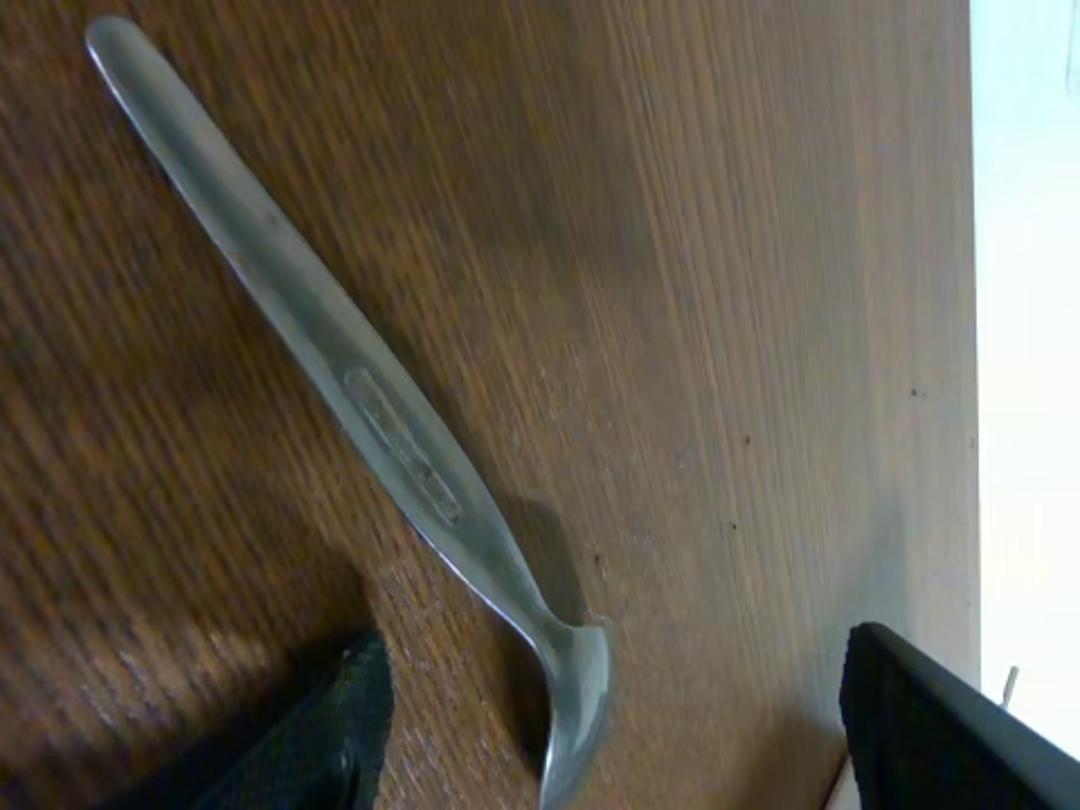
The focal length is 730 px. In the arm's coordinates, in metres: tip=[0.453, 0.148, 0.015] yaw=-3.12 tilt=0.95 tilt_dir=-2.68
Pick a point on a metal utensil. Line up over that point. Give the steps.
Metal utensil: pixel (390, 424)
Spot straight below the gripper: (538, 637)
Error right in the image ≈ -0.018 m
Error up in the image ≈ 0.031 m
Image right, in the arm's axes = (cos(yaw), sin(yaw)) = (cos(-3.12), sin(-3.12)) = (-1.000, -0.022)
Image up, in the arm's axes = (-sin(yaw), cos(yaw)) = (0.022, -1.000)
Move = error right × image right + error up × image up = -0.018 × (-1.000, -0.022) + 0.031 × (0.022, -1.000) = (0.019, -0.031) m
Target = tip + move = (0.453, 0.148) + (0.019, -0.031) = (0.472, 0.117) m
Length of the move = √(0.019² + (-0.031)²) = 0.036 m
Already lined up (within 0.02 m)? 0.036 ≥ 0.02, so no
